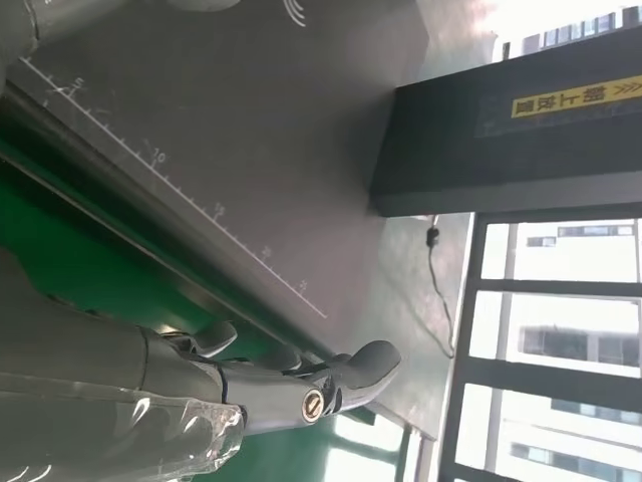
What's the depth to the spot at (574, 432) (centimeters)?
Answer:
259.1cm
Along the viewing direction, how far away is the spot at (83, 103) (centimeters)?
Answer:
17.9cm
The spot at (461, 110) is how far from the camera (centimeters)?
Answer:
39.7cm
distance from camera to the spot at (525, 238) (centimeters)?
Answer:
349.3cm
How far do you reckon the spot at (236, 41) is from the spot at (83, 103) (centimeters)?
Answer:
11.5cm
The spot at (472, 426) closer than the spot at (95, 155)?
Answer:
no
The spot at (236, 41): more than 13cm from the lens or not?
Answer:
yes
The spot at (95, 155) and the spot at (574, 432): distance (centimeters)?
Answer:
308.7cm
